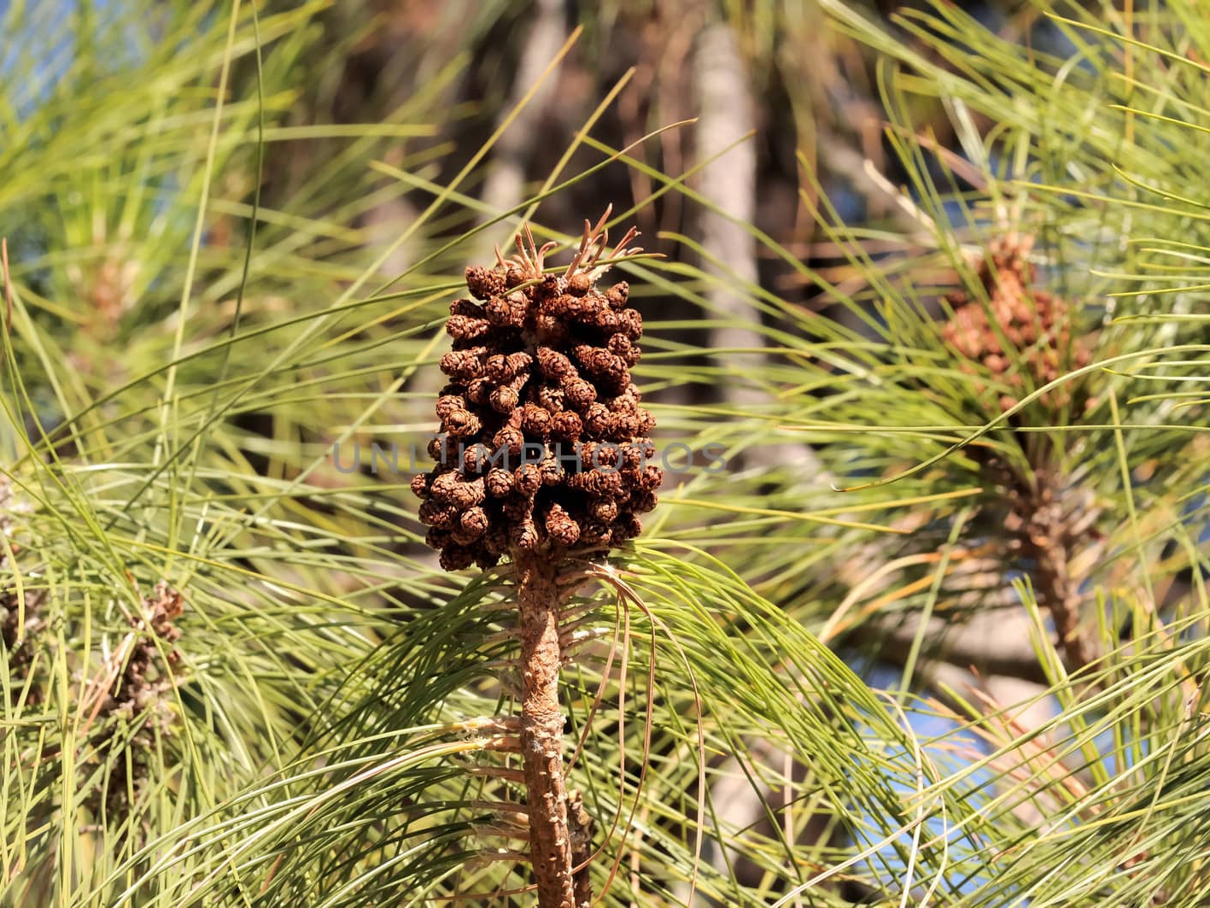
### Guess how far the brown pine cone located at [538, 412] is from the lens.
46.1 cm

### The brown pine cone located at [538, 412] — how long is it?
8.0 cm

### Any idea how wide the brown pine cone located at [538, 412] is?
5.1 cm

